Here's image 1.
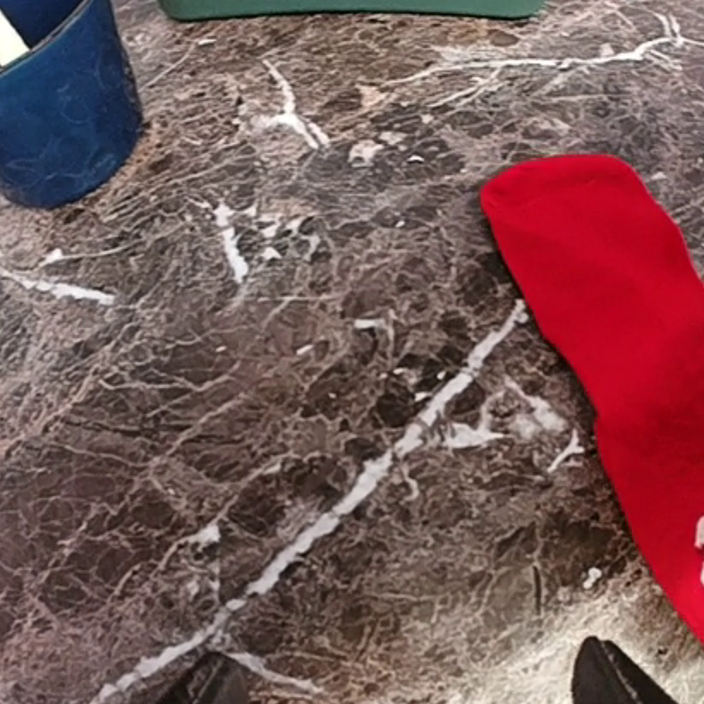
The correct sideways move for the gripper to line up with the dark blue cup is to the left.
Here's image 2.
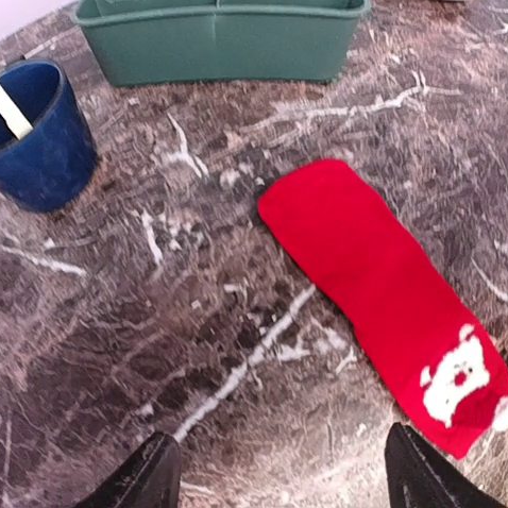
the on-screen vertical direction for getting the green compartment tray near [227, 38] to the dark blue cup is down
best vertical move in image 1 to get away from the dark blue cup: down
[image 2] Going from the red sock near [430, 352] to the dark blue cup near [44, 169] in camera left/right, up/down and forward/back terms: 249 millimetres to the left, 117 millimetres up and 15 millimetres back.
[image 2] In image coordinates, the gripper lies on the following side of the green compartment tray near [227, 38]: right.
